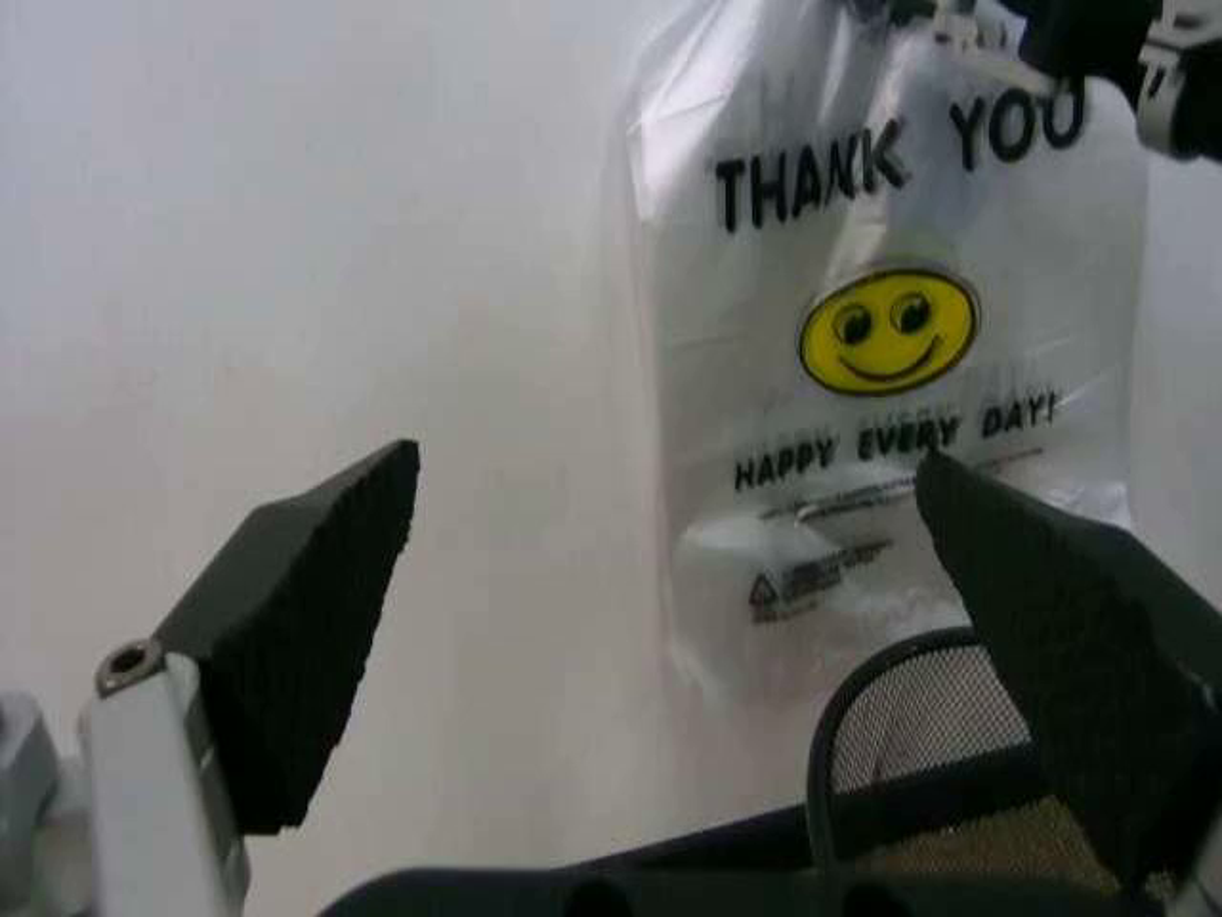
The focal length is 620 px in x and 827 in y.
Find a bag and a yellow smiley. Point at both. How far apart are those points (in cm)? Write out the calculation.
Bag: at (888, 247), depth ≈ 38.3 cm
Yellow smiley: at (892, 329), depth ≈ 39.5 cm
Gap in the image plane ≈ 3.7 cm
Depth gap = 39.5 − 38.3 = 1.2 cm
Distance = √(gap in the image plane² + depth gap²) = √(3.7² + 1.2²) = 3.9 cm
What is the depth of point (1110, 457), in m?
0.418
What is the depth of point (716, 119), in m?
0.346
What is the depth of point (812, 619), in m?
0.426
